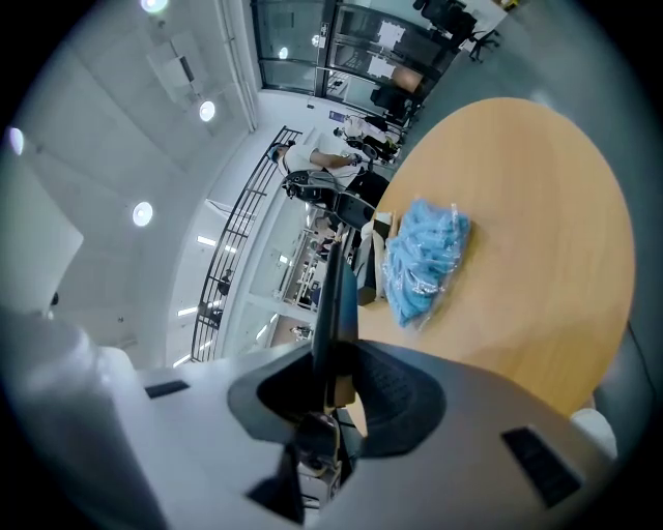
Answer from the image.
Query: Report the depth value at pixel 242,231. Give it in metres. Tell me briefly.
Result: Pixel 242,231 sits 3.56 m from the camera.
Query: I need to know which of pixel 323,203 and pixel 244,236 is farther from the camera. Answer in a sentence.
Result: In terms of distance to the camera, between pixel 323,203 and pixel 244,236 the larger belongs to pixel 244,236.
Query: Guess how far pixel 256,149 is from the lens. Give it in metres. Tell me briefly.
Result: The camera is separated from pixel 256,149 by 3.72 m.
Query: What is the true 3D distance from pixel 256,149 to pixel 391,140? Give it in metres. Answer in a sentence.
Result: The vector from pixel 256,149 to pixel 391,140 has a length of 3.74 m.
